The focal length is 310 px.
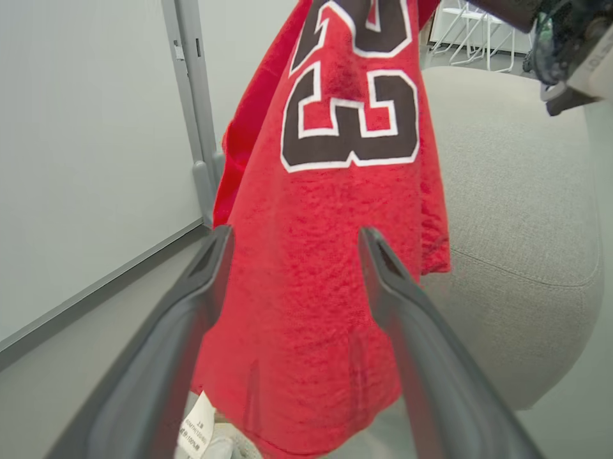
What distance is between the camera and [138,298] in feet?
2.29

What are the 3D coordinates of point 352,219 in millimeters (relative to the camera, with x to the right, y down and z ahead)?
(20, -5, 139)

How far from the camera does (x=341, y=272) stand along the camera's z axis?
5.51 inches

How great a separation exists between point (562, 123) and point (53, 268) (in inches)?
44.21

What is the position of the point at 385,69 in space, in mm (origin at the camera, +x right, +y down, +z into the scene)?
(36, -73, 141)

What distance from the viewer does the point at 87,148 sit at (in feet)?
1.74

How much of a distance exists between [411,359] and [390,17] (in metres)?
0.14

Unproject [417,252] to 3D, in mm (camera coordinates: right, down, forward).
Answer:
(54, 11, 157)

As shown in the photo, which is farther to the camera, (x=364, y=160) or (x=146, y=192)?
(x=146, y=192)

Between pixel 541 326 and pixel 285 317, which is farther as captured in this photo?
pixel 541 326

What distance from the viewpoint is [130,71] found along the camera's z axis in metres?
0.54

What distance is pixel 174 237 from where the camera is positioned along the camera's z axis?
0.78 m

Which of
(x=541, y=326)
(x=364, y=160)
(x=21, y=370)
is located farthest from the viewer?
(x=21, y=370)

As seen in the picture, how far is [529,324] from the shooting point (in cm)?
37.9

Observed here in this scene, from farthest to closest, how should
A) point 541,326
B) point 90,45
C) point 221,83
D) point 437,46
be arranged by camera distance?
point 437,46, point 221,83, point 90,45, point 541,326

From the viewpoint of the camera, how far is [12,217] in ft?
1.54

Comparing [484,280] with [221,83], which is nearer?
[484,280]

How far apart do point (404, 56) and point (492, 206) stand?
1.191ft

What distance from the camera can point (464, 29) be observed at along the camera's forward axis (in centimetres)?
327.4

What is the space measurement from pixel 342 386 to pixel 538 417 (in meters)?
0.63

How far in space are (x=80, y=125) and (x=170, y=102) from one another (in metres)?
0.19

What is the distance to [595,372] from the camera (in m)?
0.63

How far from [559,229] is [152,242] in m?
0.77
